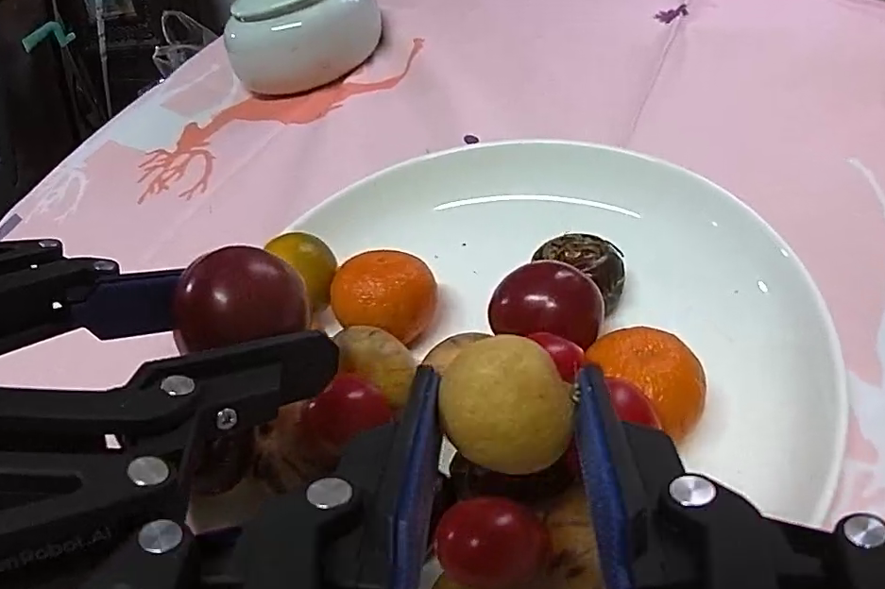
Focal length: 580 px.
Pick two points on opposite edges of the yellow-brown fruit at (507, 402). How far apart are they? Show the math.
Actual size ≈ 2.8 cm
Endpoints: (506, 475), (509, 334)
Size in the image = √((509 - 506)² + (475 - 334)²) = 141 px
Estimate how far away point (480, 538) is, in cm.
14.0
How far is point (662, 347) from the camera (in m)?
0.186
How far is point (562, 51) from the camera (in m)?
0.421
